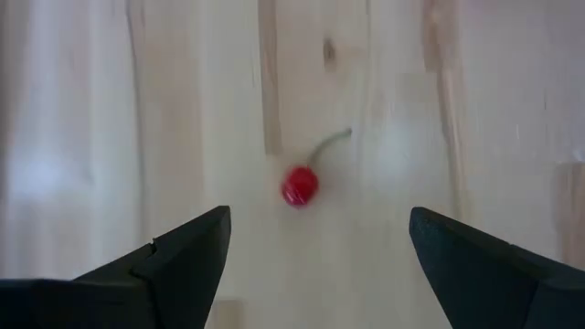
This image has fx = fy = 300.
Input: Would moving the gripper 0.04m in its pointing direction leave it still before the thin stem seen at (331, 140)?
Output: yes
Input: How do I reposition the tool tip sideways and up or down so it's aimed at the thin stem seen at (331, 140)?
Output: right 0.013m, up 0.007m
